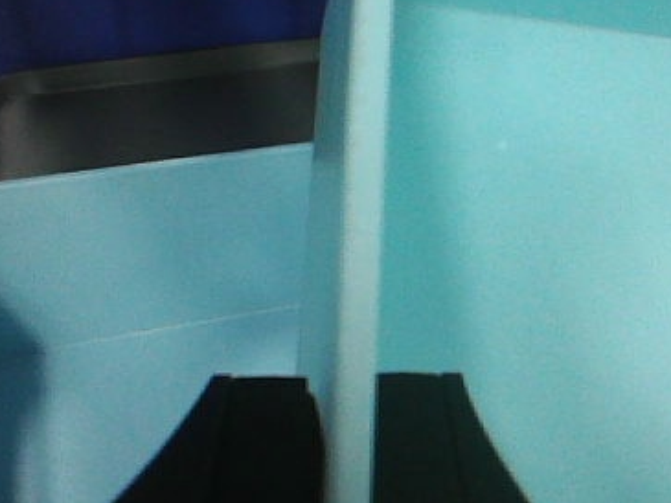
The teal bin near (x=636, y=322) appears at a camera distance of 21.3 cm.
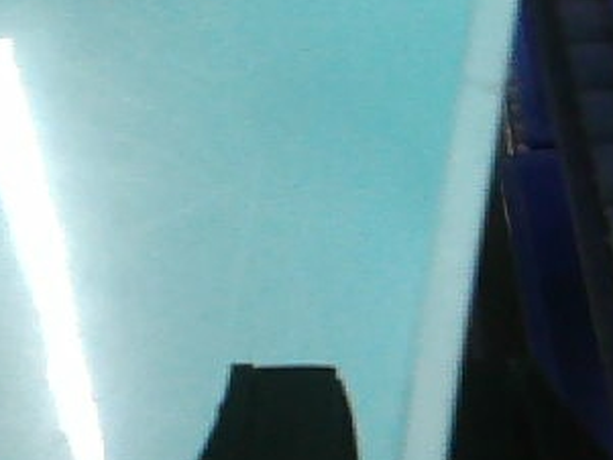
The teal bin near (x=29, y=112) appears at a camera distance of 20.8 cm.
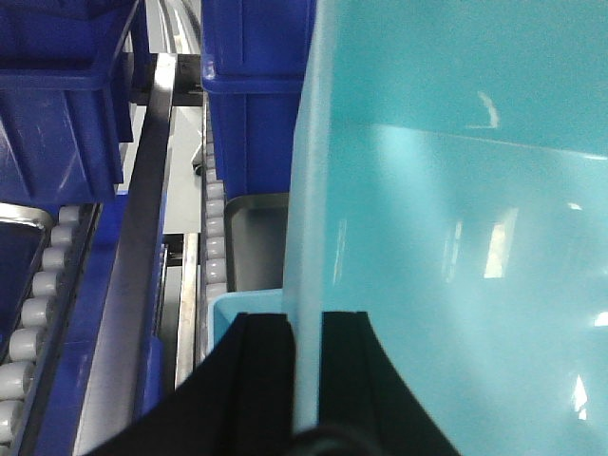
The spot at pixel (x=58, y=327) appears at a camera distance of 47.9 cm.
